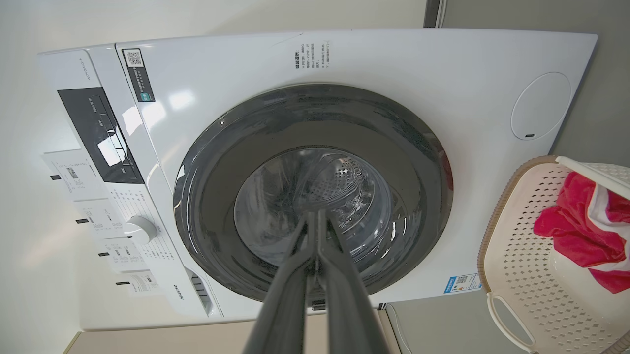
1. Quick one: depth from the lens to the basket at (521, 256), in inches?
About 18.9 in.
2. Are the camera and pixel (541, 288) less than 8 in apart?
Nope.
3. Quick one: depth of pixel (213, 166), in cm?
About 38.1 cm.
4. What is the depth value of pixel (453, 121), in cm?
About 40.3 cm.
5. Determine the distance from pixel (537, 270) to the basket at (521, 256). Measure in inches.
About 1.6 in.
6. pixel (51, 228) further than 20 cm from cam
Yep.
